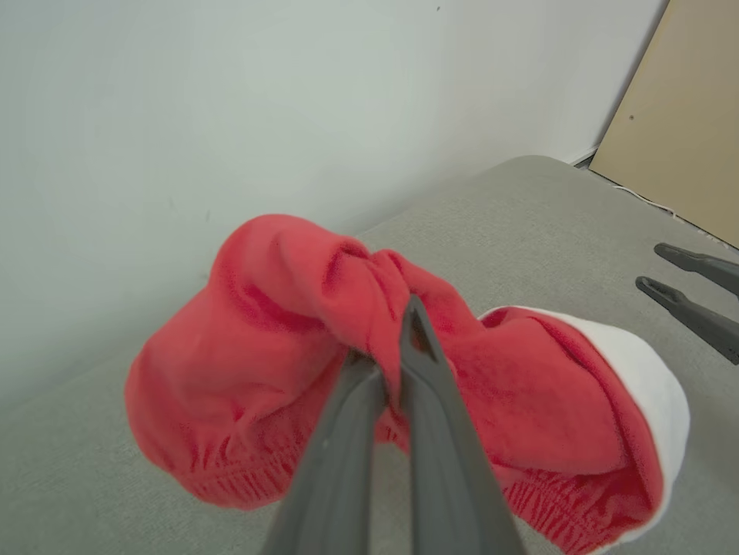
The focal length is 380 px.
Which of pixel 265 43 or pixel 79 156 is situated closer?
pixel 79 156

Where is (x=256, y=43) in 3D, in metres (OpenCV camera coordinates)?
(-0.112, -0.230, 0.365)

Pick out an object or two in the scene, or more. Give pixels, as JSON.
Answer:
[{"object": "garment", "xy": [250, 371]}]

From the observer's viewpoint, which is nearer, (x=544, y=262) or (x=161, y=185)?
(x=161, y=185)

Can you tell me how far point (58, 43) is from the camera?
282mm

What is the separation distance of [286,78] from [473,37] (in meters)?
0.297

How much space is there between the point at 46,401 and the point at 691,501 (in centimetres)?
53.0

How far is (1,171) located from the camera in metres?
0.310

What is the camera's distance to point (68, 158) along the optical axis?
0.334 metres

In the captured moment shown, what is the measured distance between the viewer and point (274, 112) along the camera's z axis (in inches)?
16.52

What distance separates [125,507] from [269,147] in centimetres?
36.3

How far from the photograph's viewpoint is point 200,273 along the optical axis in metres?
0.496

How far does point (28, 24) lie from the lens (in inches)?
10.41

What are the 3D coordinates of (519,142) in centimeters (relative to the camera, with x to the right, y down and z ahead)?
(31.2, -28.4, 76.6)

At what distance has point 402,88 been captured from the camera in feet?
1.650

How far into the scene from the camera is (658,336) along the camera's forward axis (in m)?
0.372

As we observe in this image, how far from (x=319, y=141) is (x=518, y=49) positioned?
386 mm

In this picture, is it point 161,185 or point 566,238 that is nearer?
point 161,185
